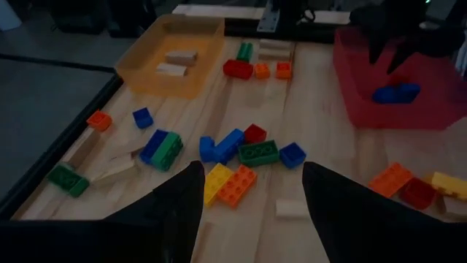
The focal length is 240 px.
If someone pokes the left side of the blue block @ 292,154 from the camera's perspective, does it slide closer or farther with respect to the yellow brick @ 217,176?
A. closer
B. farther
B
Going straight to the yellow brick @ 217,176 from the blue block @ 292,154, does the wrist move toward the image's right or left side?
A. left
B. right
A
